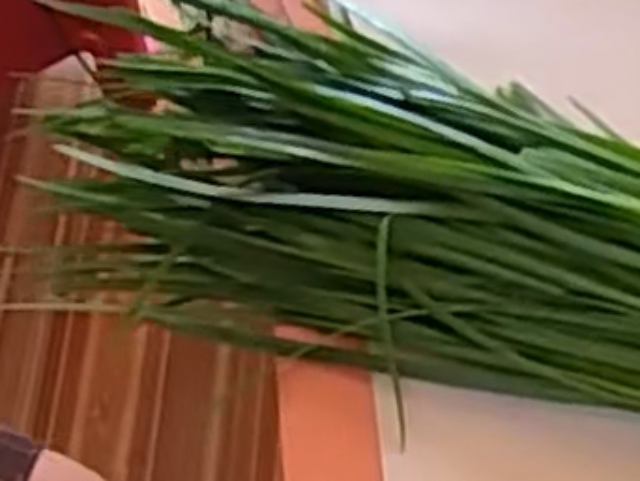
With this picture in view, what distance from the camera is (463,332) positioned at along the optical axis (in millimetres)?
443

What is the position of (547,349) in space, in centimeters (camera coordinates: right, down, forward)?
(7.9, 3.8, 43.8)

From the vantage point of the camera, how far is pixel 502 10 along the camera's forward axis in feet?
1.794

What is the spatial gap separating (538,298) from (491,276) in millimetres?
18

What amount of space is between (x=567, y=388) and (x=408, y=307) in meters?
0.062

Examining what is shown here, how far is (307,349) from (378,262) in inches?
1.57

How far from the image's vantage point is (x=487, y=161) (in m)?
0.447

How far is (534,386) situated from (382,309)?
0.195 ft

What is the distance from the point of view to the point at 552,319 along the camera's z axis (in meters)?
0.438

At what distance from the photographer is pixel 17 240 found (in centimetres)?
128.2

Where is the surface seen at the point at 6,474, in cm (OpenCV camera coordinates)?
(-9.3, 6.9, 36.0)

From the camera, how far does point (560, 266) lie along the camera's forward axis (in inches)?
17.25

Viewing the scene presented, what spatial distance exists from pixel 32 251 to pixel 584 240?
916 mm

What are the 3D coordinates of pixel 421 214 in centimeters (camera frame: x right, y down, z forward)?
(3.6, -0.9, 44.8)

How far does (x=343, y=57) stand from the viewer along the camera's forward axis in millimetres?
505

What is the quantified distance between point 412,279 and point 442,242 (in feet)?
0.055

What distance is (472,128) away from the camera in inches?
18.19

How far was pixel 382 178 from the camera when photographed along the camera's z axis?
453 mm
